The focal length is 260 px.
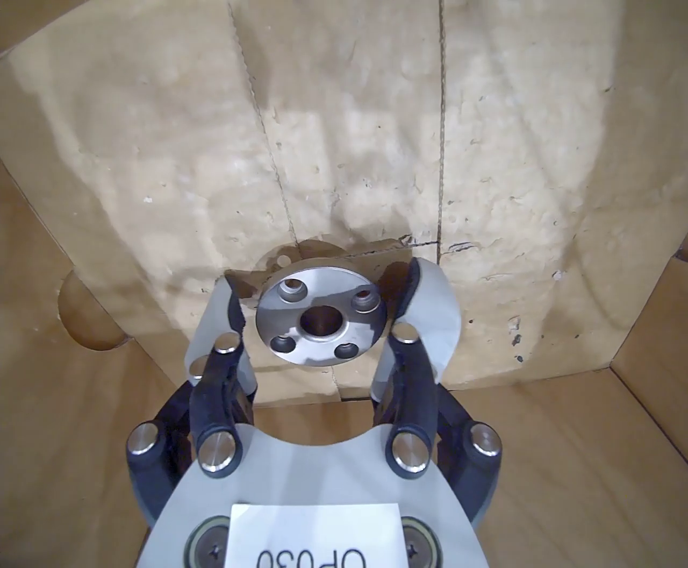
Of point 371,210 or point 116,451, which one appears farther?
point 116,451

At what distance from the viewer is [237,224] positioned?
0.11 m

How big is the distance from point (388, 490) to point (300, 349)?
0.229 feet

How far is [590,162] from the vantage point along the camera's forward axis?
8.4cm

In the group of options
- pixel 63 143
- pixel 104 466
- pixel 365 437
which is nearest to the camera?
pixel 365 437

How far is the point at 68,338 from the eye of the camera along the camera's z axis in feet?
0.39

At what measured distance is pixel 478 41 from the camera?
2.74 inches

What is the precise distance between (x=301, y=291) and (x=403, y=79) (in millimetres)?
81

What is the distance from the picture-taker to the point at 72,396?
11.6cm

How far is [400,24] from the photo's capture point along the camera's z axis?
0.07 metres

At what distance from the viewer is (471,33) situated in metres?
0.07

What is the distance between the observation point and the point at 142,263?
0.12 m

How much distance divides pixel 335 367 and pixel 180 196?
0.12 metres

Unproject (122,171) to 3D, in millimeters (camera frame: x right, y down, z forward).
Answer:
(-79, -39, 96)

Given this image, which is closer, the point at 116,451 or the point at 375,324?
the point at 375,324

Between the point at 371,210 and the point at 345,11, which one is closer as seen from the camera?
the point at 345,11

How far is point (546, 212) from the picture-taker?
0.10 meters

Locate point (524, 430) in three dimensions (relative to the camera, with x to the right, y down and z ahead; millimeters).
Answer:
(116, 93, 137)

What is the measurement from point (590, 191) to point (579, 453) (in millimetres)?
138

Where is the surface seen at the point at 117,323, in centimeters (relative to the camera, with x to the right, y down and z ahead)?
(-11.9, 2.9, 14.2)

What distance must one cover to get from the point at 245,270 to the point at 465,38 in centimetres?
11.7

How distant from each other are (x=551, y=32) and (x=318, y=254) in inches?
4.30

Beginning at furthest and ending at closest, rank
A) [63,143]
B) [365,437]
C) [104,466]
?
[104,466], [63,143], [365,437]
